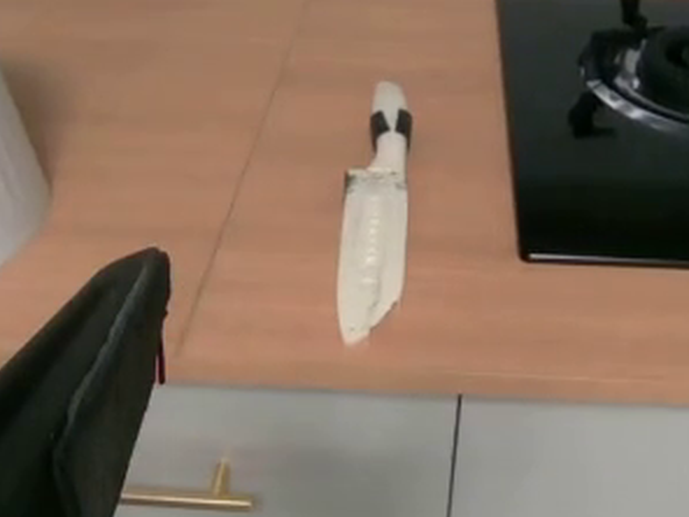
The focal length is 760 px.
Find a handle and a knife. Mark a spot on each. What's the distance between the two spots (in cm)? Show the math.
Handle: at (157, 497), depth ≈ 52.1 cm
Knife: at (373, 227), depth ≈ 48.2 cm
Offset in the image plane ≈ 23.6 cm
Depth offset = 52.1 - 48.2 = 3.9 cm
Straight-line distance = sqrt(offset in the image plane^2 + depth offset^2) = sqrt(23.6^2 + 3.9^2) = 23.9 cm
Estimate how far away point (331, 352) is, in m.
0.425
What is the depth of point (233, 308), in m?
0.448
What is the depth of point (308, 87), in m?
0.625
